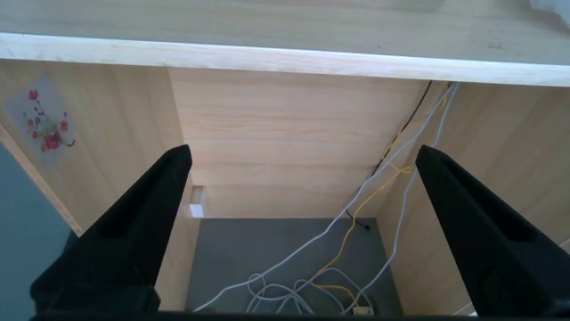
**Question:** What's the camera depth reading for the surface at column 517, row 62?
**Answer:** 22.7 cm

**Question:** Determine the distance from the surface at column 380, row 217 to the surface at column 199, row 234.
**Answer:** 66.4 cm

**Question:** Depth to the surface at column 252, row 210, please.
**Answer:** 107.3 cm

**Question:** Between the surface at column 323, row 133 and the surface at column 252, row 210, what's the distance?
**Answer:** 41.9 cm

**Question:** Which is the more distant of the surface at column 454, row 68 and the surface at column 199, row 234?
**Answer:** The surface at column 199, row 234

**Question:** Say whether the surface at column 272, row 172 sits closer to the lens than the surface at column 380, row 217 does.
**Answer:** Yes

